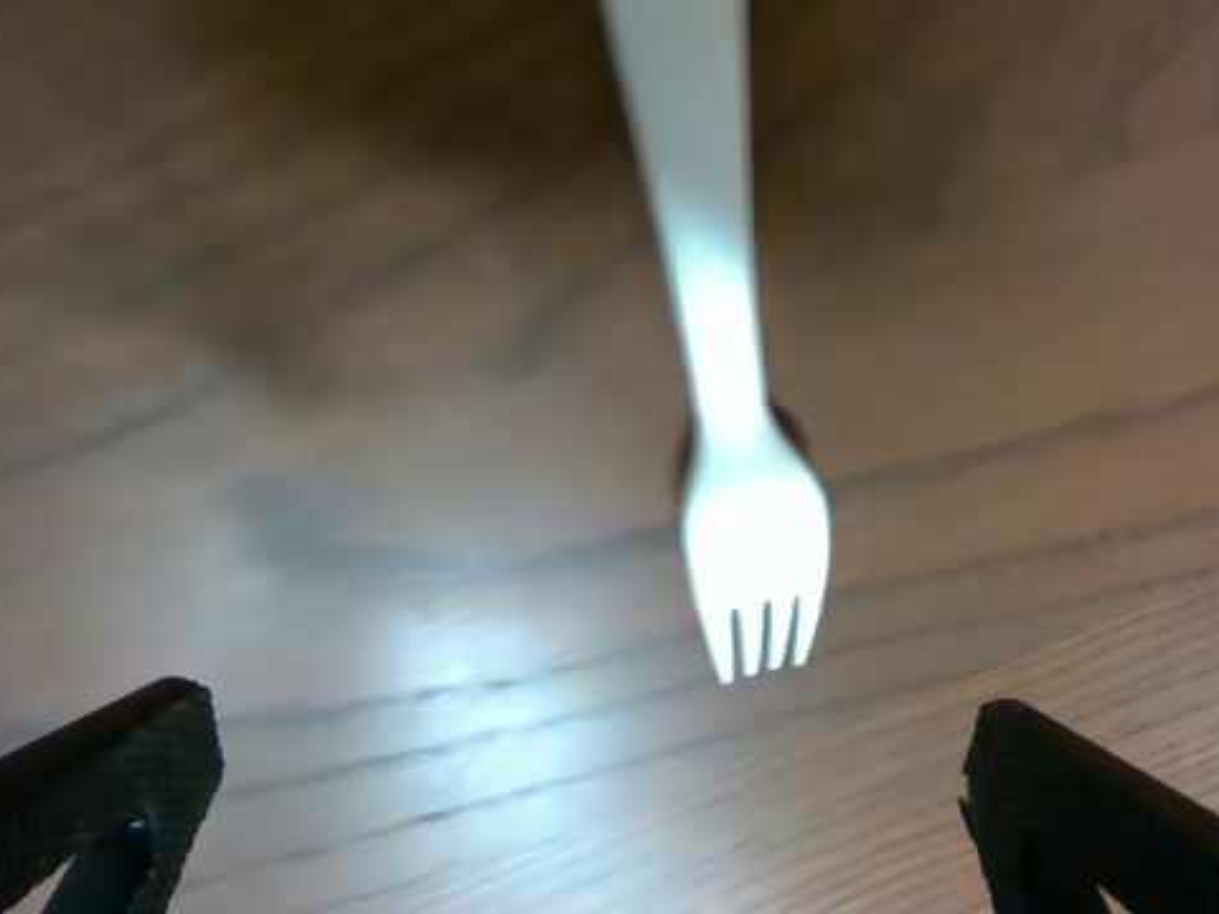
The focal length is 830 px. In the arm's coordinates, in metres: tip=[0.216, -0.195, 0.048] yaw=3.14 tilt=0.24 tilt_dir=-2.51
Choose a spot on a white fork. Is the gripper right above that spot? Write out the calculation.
White fork: pixel (752, 503)
Going straight down, the gripper lands at: (522, 549)
Offset right in the image ≈ 0.042 m
Offset up in the image ≈ 0.008 m
Image right, in the arm's axes = (cos(yaw), sin(yaw)) = (cos(3.14), sin(3.14)) = (-1.000, 0.002)
Image up, in the arm's axes = (-sin(yaw), cos(yaw)) = (-0.002, -1.000)
Move = offset right × image right + offset up × image up = 0.042 × (-1.000, 0.002) + 0.008 × (-0.002, -1.000) = (-0.042, -0.008) m
New position = tip + move = (0.216, -0.195) + (-0.042, -0.008) = (0.174, -0.203) m
Length of the move = √((-0.042)² + (-0.008)²) = 0.043 m
Lined up (within 0.02 m)? 0.043 ≥ 0.02, so no
